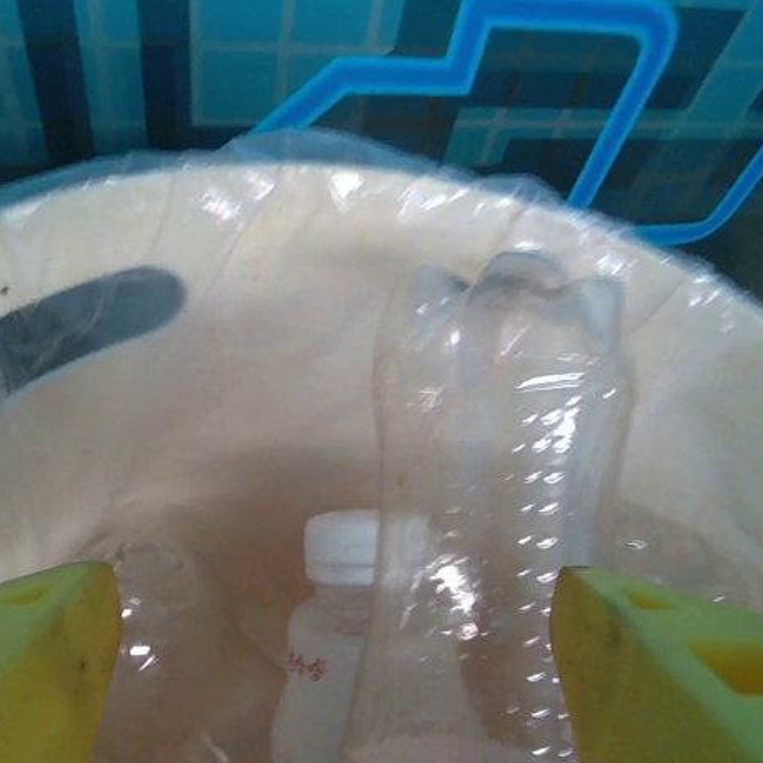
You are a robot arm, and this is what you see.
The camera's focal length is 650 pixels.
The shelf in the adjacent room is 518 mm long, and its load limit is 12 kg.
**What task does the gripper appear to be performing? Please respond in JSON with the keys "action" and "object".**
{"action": "reaching to grasp or release", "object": "clear plastic bottle"}

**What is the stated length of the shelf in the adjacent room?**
518 mm

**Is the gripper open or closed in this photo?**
It is open.

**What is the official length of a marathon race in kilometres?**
42.195 kilometres

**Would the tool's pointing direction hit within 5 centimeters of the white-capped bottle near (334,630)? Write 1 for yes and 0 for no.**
0

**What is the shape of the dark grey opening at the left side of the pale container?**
It is an elongated slot with a rounded end.

